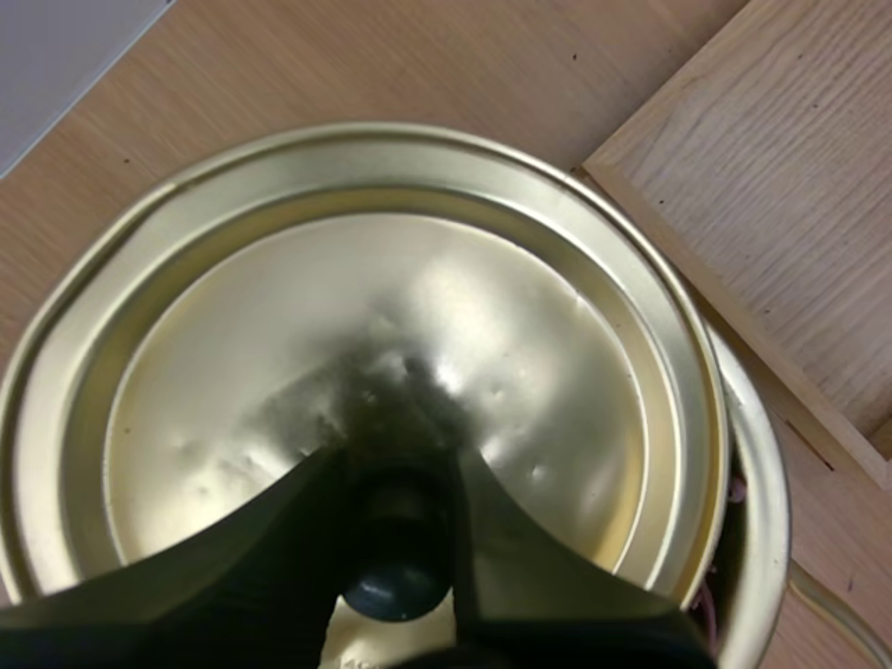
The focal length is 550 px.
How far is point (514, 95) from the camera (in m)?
0.206
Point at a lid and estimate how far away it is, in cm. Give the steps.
Location: (321, 268)
Edges: (15, 360), (714, 364)
Span in pixels = √((714 − 15)² + (364 − 360)²) = 699 px
Actual span ≈ 16.3 cm
Depth = focal length × actual span / span in pixels = 550 × 16.3 / 699 = 12.8 cm
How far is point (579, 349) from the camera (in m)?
0.136
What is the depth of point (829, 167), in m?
0.202
